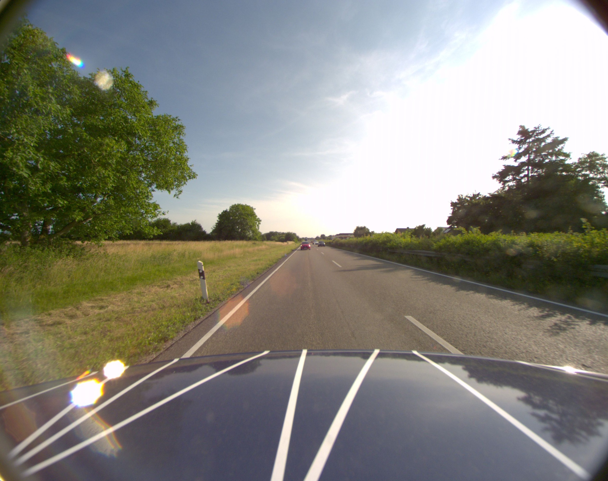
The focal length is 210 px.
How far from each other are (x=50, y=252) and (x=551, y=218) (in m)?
39.7

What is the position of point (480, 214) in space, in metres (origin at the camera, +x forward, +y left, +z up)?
(30.69, -25.15, 4.04)

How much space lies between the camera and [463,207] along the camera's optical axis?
3447 centimetres

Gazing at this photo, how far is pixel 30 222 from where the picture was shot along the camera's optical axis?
27.7 ft

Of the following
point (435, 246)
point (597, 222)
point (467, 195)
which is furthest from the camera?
point (467, 195)

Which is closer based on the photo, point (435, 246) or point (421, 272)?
point (421, 272)

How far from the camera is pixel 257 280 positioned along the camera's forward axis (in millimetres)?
9846

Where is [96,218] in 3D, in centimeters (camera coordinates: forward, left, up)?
(1175, 1150, 135)

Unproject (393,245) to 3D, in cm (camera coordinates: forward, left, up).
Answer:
(1666, -691, -19)

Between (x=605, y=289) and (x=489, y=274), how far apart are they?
2824 millimetres

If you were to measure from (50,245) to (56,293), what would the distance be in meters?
5.94

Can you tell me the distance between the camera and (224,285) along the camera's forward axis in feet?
27.6

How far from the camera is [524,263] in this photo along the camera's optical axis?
6584mm

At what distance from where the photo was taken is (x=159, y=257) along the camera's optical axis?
13579 millimetres

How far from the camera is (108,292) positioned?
7216 millimetres

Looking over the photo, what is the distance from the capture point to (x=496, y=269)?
757 cm

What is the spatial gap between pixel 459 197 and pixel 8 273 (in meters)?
45.0

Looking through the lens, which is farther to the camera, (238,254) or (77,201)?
(238,254)

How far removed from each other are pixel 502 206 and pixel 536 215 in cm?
419

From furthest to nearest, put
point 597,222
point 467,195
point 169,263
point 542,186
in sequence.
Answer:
point 467,195
point 542,186
point 597,222
point 169,263

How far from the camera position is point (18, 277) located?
22.6 feet

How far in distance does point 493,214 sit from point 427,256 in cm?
2725

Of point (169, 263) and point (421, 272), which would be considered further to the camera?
point (169, 263)
